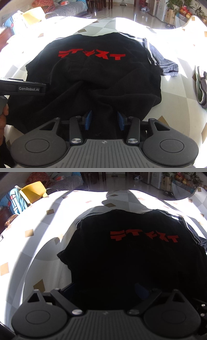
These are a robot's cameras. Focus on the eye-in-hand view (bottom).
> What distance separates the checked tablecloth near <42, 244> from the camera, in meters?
0.314 meters
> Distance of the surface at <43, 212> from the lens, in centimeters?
40.5 centimeters
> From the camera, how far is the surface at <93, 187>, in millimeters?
1879 millimeters
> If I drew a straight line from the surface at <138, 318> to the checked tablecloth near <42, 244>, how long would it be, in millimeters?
389 millimeters
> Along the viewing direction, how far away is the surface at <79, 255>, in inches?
7.4 inches
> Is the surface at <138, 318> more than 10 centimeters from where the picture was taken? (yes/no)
no
